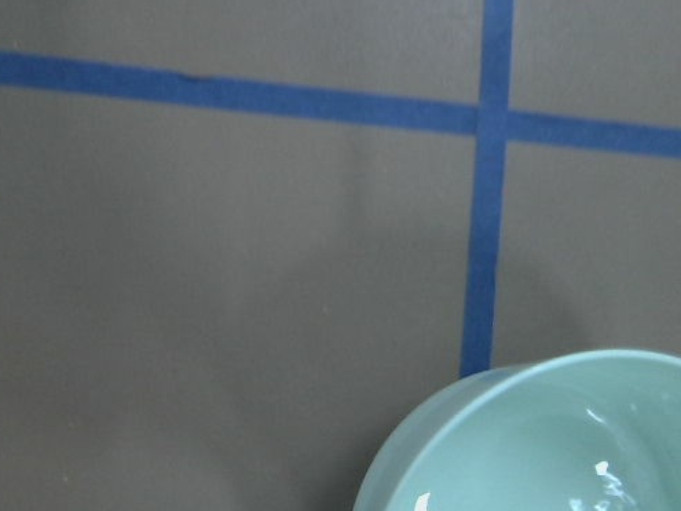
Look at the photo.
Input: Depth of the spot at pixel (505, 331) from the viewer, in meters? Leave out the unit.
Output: 0.208
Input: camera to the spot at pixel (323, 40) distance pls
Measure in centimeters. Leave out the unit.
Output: 20.0
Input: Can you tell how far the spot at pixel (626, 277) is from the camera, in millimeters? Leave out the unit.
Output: 212
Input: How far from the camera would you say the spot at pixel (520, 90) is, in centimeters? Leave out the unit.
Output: 20.9
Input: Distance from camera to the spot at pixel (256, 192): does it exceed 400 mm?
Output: No
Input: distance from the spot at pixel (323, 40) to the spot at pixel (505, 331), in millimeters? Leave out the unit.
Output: 109
